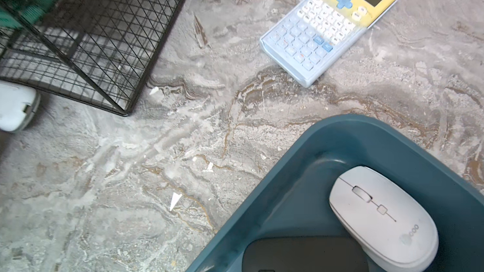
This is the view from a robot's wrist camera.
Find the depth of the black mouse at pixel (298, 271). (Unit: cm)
About 18.4 cm
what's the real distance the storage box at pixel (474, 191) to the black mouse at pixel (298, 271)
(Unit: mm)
About 139 mm
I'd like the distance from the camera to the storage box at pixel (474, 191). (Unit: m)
About 0.153 m
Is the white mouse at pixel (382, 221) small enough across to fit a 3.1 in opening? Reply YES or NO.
YES
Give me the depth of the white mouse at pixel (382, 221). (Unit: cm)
About 18.7 cm
